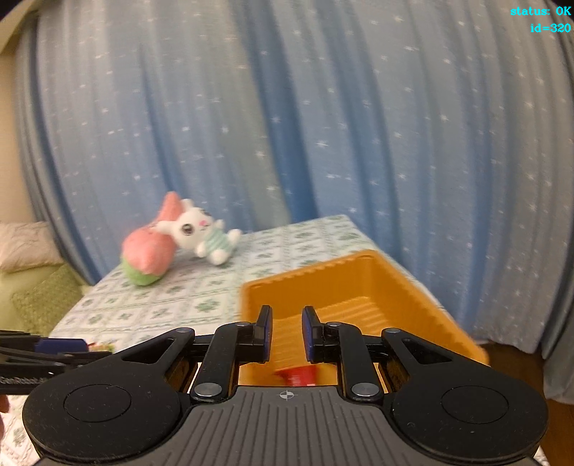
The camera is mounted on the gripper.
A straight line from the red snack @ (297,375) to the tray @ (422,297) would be 15.8cm long.
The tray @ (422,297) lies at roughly 26.5cm from the camera.
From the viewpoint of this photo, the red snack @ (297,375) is 25.1cm away.
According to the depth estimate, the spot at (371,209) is 81.9cm from the camera.
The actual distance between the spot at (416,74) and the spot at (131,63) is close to 101.3cm.
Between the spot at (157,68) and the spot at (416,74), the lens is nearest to the spot at (416,74).
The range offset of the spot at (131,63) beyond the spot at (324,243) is 12.7cm.
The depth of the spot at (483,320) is 92.4cm.
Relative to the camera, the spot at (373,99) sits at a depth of 67.3cm.
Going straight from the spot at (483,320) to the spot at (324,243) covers 91.0cm.
